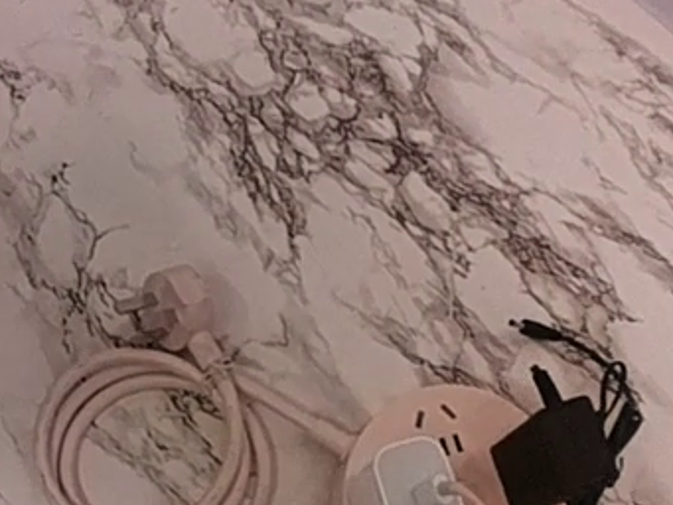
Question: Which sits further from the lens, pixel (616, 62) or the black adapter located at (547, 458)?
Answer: Pixel (616, 62).

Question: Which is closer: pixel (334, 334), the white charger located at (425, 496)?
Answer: The white charger located at (425, 496).

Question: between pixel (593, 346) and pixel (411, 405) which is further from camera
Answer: Pixel (593, 346).

